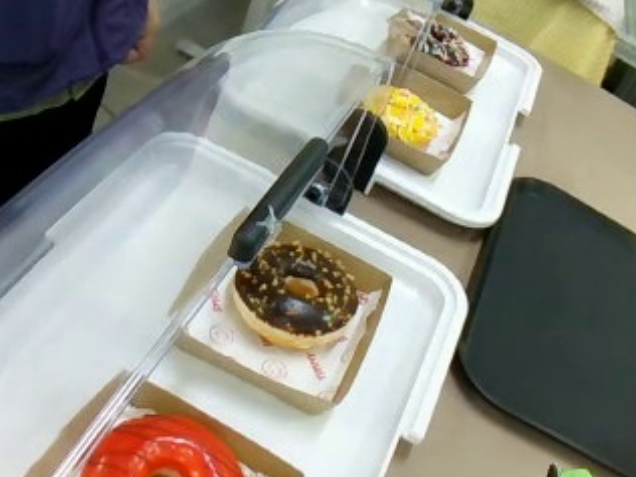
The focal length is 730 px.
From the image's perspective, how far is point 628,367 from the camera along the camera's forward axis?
2.086 feet

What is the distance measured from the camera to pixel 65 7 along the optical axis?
0.59 meters

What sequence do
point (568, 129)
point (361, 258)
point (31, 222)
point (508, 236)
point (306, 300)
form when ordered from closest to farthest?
point (31, 222) → point (306, 300) → point (361, 258) → point (508, 236) → point (568, 129)

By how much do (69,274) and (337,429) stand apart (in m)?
0.22

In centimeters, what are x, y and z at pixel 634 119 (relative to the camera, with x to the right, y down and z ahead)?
(48.8, -18.6, 104.6)

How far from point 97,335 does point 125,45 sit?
13.91 inches

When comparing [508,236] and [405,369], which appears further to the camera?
[508,236]

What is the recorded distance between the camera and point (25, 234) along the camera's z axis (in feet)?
1.55

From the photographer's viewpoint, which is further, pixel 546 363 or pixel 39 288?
pixel 546 363

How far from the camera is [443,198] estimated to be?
2.321ft

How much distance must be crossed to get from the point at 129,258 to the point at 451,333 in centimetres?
25.5

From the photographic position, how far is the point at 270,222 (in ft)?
1.01

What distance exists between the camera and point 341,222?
0.61 m

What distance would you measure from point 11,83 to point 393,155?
0.38 metres

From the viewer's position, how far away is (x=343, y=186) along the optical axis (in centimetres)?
58.9

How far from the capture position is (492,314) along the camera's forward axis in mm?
623

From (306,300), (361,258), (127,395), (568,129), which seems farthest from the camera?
(568,129)

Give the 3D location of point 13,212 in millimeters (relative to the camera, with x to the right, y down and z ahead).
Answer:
(-208, -19, 469)

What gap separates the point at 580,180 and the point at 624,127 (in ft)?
0.74

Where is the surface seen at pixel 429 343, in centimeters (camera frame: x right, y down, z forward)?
(8.7, 8.1, 55.8)

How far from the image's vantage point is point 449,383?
0.55 m

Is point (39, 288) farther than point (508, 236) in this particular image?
No

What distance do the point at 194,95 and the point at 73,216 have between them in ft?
0.50
